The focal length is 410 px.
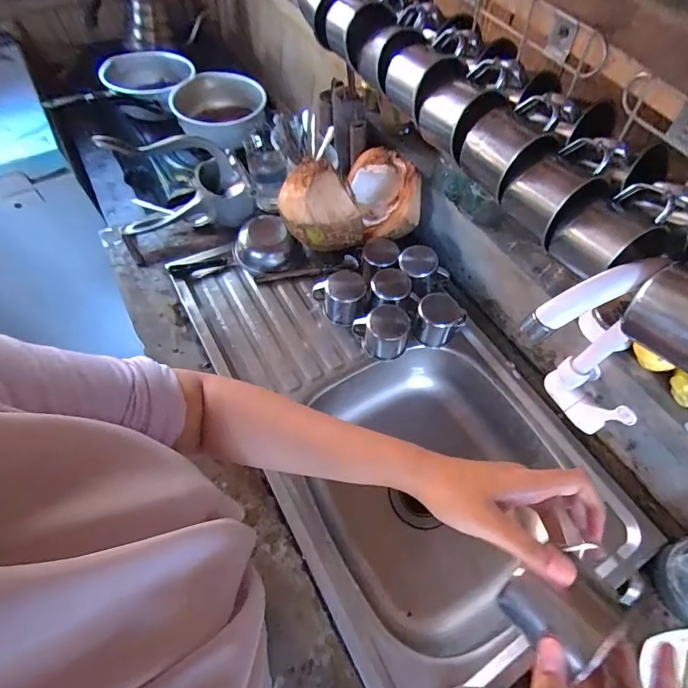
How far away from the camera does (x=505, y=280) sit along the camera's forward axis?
63.0 centimetres

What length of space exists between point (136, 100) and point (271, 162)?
1.141 feet

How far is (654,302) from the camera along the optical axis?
0.28m

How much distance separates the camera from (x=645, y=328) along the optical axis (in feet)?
0.94

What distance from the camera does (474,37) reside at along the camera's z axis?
0.41 m

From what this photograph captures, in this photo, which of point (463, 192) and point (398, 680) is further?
point (463, 192)

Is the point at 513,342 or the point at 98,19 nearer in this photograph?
the point at 513,342

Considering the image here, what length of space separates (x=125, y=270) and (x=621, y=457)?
0.86 metres

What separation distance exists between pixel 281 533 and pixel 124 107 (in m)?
0.94

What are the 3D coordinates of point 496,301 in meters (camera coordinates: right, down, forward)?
(0.261, -0.072, 0.676)

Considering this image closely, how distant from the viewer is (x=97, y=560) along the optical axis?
0.18 meters

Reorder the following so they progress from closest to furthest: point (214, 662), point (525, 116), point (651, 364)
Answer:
point (214, 662)
point (525, 116)
point (651, 364)

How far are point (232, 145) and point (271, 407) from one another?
2.525ft

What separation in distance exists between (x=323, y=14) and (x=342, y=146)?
0.29m

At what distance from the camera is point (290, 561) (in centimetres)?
50.1

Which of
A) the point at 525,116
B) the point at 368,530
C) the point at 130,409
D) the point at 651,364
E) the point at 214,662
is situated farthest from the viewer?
the point at 368,530

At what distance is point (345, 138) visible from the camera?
787mm

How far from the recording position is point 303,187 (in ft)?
2.14

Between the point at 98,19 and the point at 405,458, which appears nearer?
the point at 405,458

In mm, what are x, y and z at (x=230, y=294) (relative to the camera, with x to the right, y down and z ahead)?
(-194, -87, 731)

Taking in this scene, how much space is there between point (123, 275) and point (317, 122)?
0.48 metres

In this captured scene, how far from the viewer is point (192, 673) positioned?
20.6 cm

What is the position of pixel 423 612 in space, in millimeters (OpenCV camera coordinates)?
(112, 374, 561)
